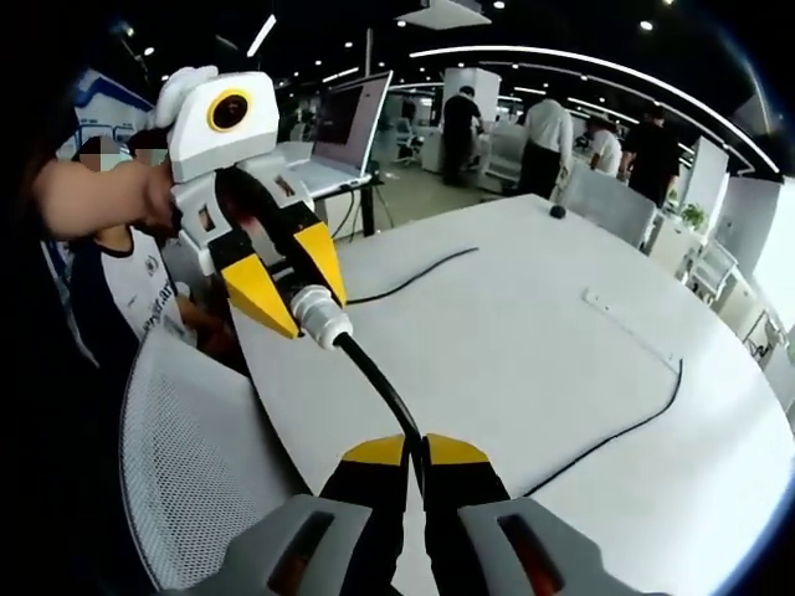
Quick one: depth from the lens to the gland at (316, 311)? Somewhere near 11.0 cm.
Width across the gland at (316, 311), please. About 1.9 cm, judging by the image.
